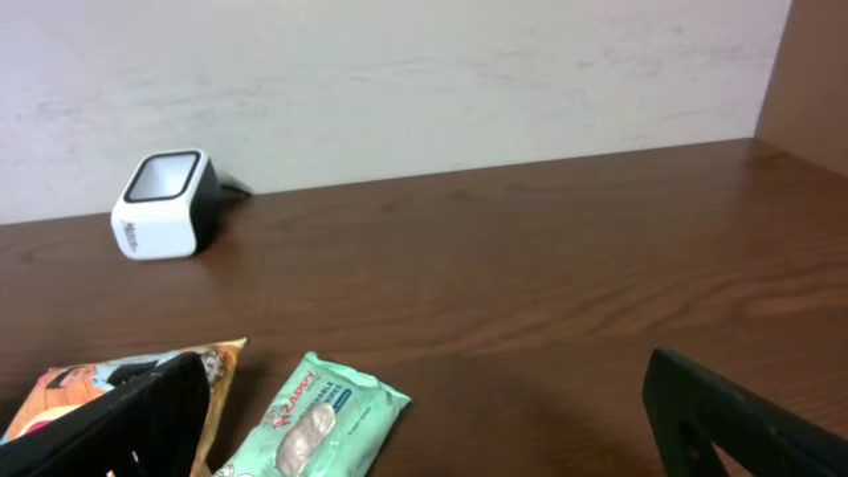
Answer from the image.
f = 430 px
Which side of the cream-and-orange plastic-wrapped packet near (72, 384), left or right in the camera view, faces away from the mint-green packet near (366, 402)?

left

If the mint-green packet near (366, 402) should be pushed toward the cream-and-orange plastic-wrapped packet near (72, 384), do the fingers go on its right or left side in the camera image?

right

